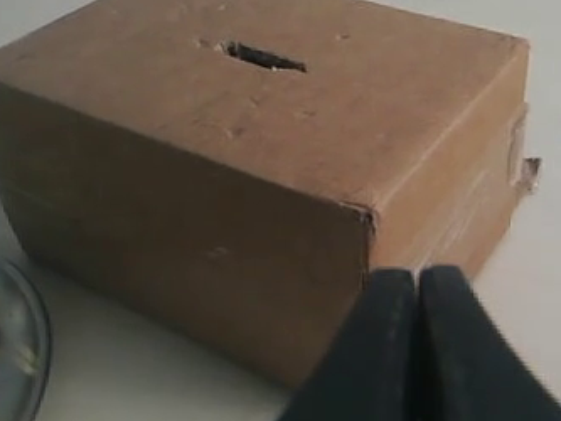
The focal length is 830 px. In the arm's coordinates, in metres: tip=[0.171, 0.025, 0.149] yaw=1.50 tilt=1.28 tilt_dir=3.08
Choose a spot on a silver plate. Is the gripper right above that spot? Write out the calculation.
Silver plate: pixel (19, 366)
Spot straight below the gripper: below the image
Error right in the image ≈ -0.151 m
Error up in the image ≈ 0.127 m
Image right, in the arm's axes = (cos(yaw), sin(yaw)) = (cos(1.50), sin(1.50)) = (0.071, 0.997)
Image up, in the arm's axes = (-sin(yaw), cos(yaw)) = (-0.997, 0.071)
Move = error right × image right + error up × image up = -0.151 × (0.071, 0.997) + 0.127 × (-0.997, 0.071) = (-0.137, -0.142) m
New position = tip + move = (0.171, 0.025) + (-0.137, -0.142) = (0.034, -0.117) m
Distance to move = √((-0.137)² + (-0.142)²) = 0.197 m
Lined up (within 0.02 m)? 0.197 ≥ 0.02, so no
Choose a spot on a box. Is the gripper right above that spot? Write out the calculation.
Box: pixel (221, 143)
Spot straight below the gripper: below the image
Error right in the image ≈ -0.063 m
Error up in the image ≈ 0.145 m
Image right, in the arm's axes = (cos(yaw), sin(yaw)) = (cos(1.50), sin(1.50)) = (0.071, 0.997)
Image up, in the arm's axes = (-sin(yaw), cos(yaw)) = (-0.997, 0.071)
Move = error right × image right + error up × image up = -0.063 × (0.071, 0.997) + 0.145 × (-0.997, 0.071) = (-0.149, -0.053) m
New position = tip + move = (0.171, 0.025) + (-0.149, -0.053) = (0.022, -0.028) m
Distance to move = √((-0.149)² + (-0.053)²) = 0.158 m
Lined up (within 0.02 m)? 0.158 ≥ 0.02, so no
